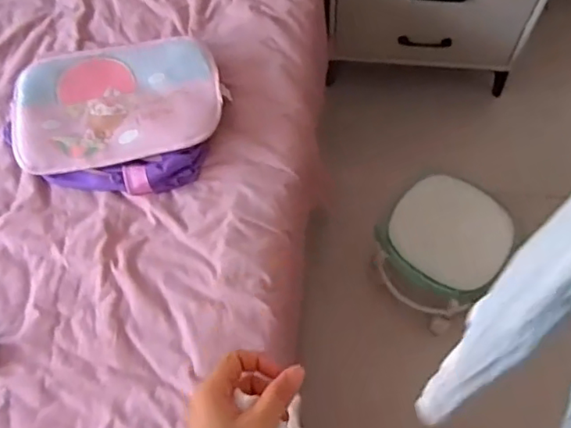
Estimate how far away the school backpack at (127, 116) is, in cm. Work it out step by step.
Edges: (8, 118), (221, 118)
Real size ~ 38.5 cm
Size in pixels = 221 - 8 = 213 px
Focal length ~ 580 px
Depth = focal length * real size / size in pixels = 580 * 38.5 / 213 = 104.8 cm
